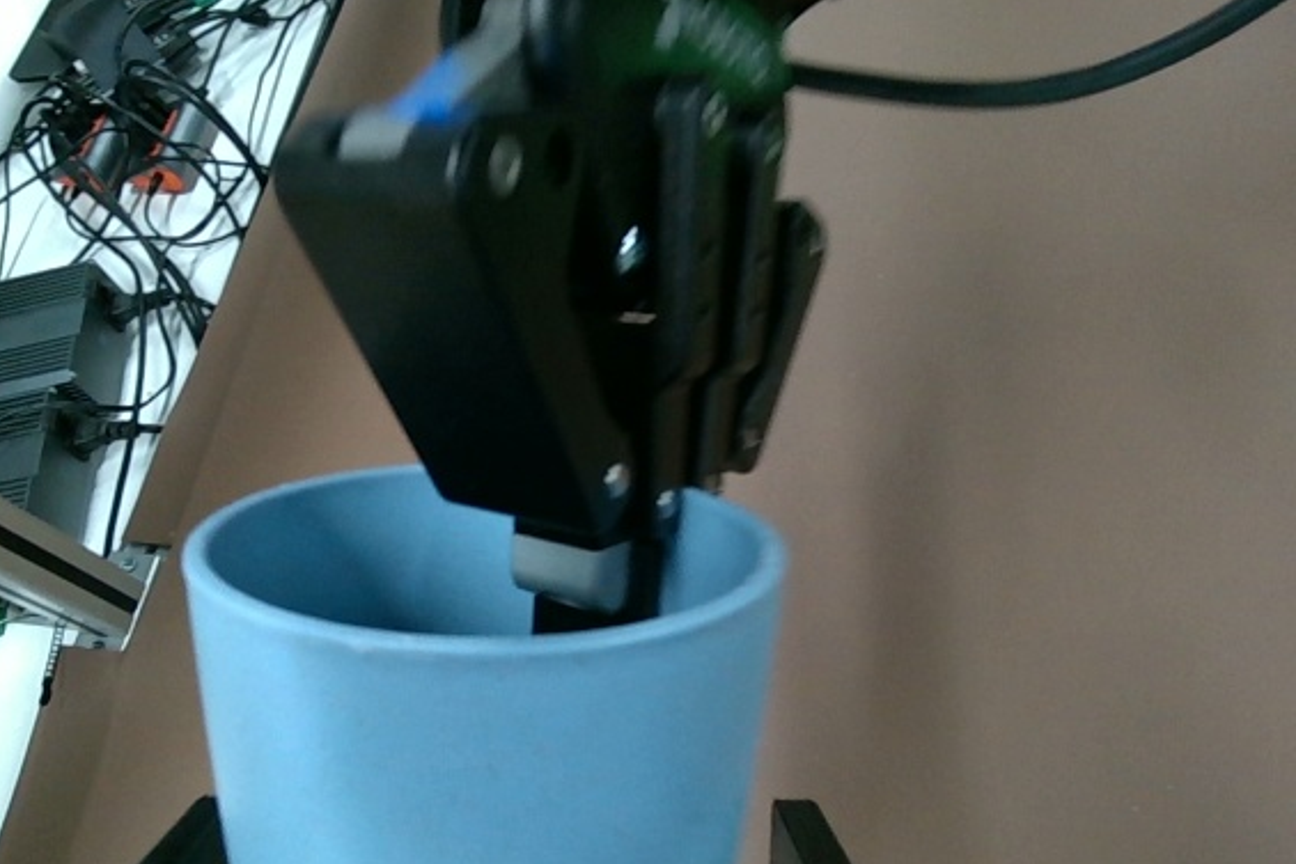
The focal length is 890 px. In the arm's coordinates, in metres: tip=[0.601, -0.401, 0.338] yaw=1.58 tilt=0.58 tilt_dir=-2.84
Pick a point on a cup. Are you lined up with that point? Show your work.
Cup: pixel (482, 819)
Going straight down, the gripper lands at: (513, 815)
Gap right in the picture ≈ 0.011 m (measured parallel to the ground, though from here the point appears left of the landing spot)
Gap up in the picture ≈ -0.006 m
Picture right, in the arm's axes = (cos(yaw), sin(yaw)) = (cos(1.58), sin(1.58)) = (-0.009, 1.000)
Picture up, in the arm's axes = (-sin(yaw), cos(yaw)) = (-1.000, -0.009)
Move = gap right × picture right + gap up × picture up = 0.011 × (-0.009, 1.000) + (-0.006) × (-1.000, -0.009) = (0.006, 0.011) m
Goal = tip + move = (0.601, -0.401) + (0.006, 0.011) = (0.607, -0.390) m
Length of the move = √(0.006² + 0.011²) = 0.013 m
Lined up (within 0.02 m)? 0.013 < 0.02, so yes
